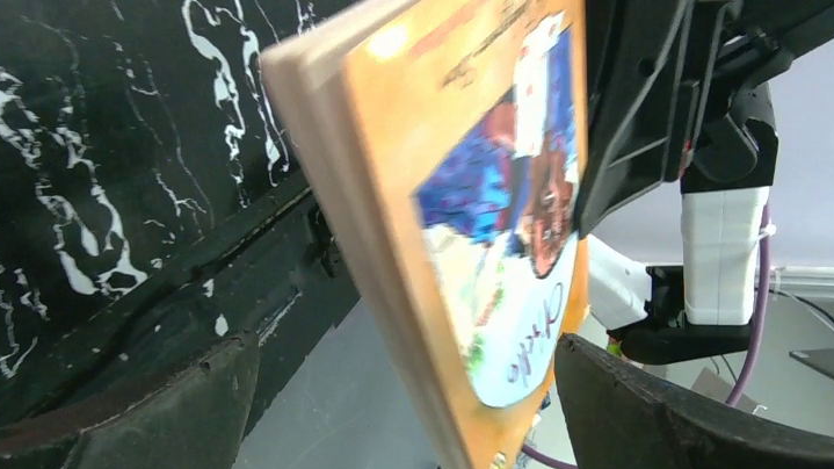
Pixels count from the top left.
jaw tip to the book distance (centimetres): 7.1
